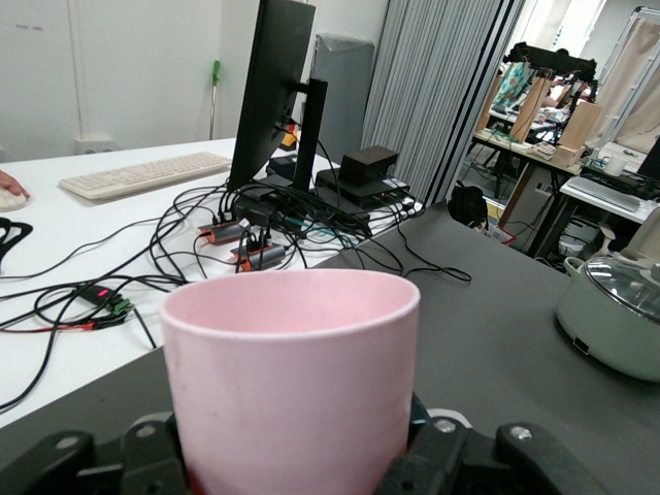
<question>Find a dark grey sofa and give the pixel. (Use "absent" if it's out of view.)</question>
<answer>absent</answer>
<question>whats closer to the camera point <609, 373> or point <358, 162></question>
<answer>It's point <609, 373>.</answer>
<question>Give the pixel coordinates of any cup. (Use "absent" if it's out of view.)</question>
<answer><294, 391></answer>
